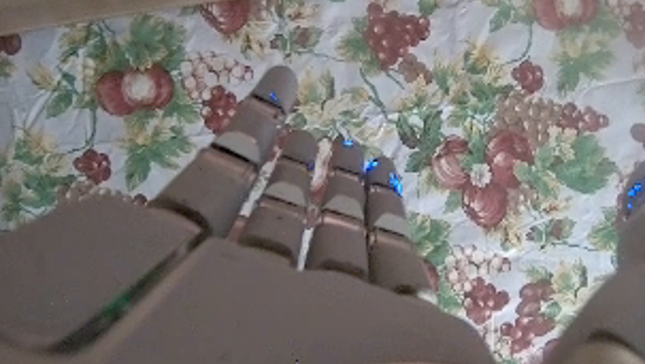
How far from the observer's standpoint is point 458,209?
0.622m

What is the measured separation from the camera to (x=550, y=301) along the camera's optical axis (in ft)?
2.008

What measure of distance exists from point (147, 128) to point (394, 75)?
32.2 centimetres

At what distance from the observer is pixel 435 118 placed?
619 millimetres

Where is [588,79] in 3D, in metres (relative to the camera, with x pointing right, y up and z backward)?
(0.365, 0.129, -0.593)

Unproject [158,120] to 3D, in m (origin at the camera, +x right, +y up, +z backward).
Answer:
(-0.201, 0.075, -0.655)

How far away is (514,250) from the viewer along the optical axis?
24.22 inches

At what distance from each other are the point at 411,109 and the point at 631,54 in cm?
31.4

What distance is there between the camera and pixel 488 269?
621 mm

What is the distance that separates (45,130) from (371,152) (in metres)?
0.408

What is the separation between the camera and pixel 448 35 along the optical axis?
2.008 ft

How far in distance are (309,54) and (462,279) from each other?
34.5 cm

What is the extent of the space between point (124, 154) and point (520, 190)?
0.517 m

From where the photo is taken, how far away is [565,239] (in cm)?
60.6

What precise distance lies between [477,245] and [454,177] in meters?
0.091

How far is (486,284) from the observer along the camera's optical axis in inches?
24.48

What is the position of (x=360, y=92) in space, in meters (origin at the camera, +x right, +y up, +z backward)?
(0.054, 0.110, -0.628)

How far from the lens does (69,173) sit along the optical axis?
67.2 centimetres
